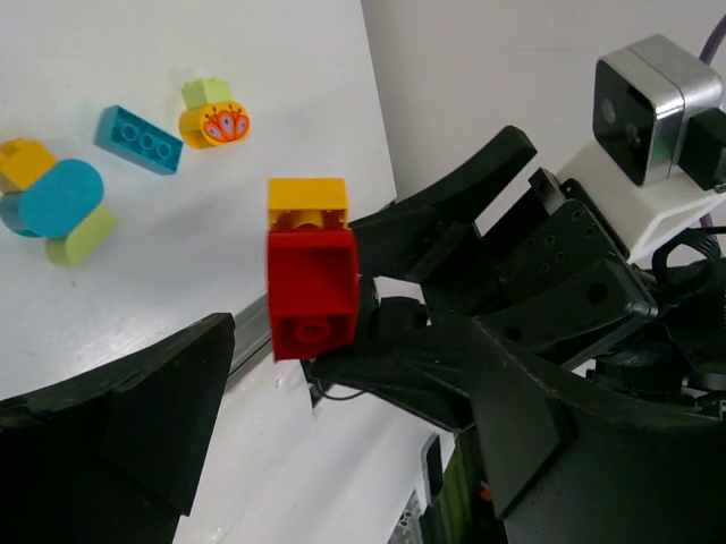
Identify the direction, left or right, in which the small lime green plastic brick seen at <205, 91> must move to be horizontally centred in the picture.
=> Right
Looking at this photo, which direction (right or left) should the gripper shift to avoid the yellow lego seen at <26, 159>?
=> Right
